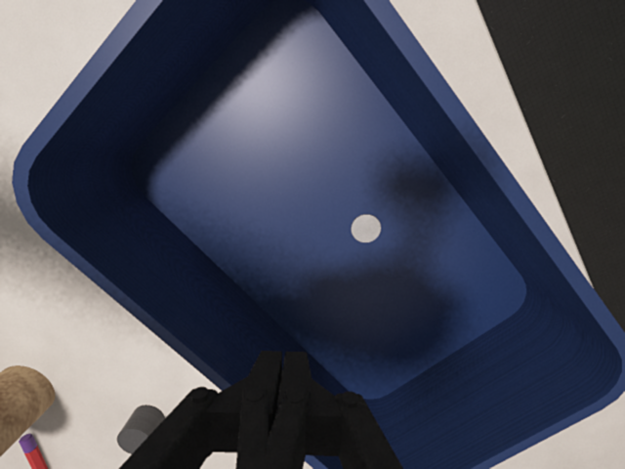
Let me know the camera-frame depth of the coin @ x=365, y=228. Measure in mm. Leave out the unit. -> 219
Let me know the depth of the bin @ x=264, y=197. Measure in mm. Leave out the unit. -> 217
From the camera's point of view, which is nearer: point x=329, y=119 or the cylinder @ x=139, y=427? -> point x=329, y=119
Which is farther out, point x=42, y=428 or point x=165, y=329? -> point x=42, y=428
